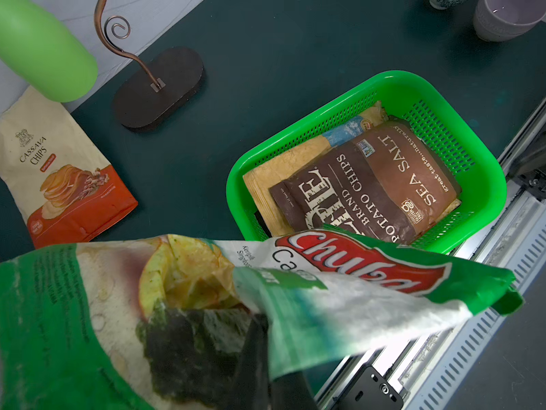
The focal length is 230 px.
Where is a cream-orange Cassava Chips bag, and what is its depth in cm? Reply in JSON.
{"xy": [71, 194], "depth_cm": 42.6}
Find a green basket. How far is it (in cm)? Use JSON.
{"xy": [410, 98], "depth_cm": 39.0}
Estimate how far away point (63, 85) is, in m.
0.28
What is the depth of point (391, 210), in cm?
31.7
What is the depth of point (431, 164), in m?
0.34
